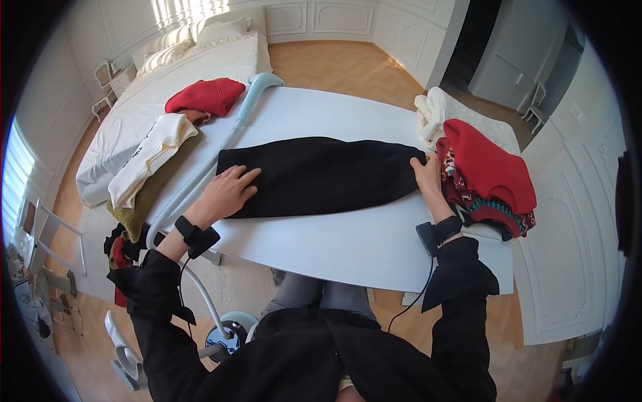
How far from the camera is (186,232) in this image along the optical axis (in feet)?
0.88

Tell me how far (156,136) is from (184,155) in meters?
0.12

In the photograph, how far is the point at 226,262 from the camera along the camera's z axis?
3.601ft

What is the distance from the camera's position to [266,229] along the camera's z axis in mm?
404

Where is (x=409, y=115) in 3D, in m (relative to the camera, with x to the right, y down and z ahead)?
(0.306, -0.302, 0.608)

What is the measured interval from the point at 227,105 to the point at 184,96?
18.5 centimetres

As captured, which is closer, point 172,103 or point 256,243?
point 256,243

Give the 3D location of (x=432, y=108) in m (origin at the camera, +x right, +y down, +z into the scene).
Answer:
(0.334, -0.282, 0.495)

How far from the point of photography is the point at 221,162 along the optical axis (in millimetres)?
445

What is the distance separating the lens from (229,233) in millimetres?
397

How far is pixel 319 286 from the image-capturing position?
625 millimetres

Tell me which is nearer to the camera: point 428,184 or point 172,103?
point 428,184

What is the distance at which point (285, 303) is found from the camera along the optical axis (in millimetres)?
544

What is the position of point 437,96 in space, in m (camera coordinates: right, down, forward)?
(0.340, -0.307, 0.462)

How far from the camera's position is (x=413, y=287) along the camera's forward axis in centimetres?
35.7

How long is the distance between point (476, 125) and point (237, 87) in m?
0.80

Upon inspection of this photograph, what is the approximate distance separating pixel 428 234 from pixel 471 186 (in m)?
0.15

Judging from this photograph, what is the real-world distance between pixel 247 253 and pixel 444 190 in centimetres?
44.6

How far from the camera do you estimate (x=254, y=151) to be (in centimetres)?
47.0

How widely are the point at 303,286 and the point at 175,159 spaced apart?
0.52m
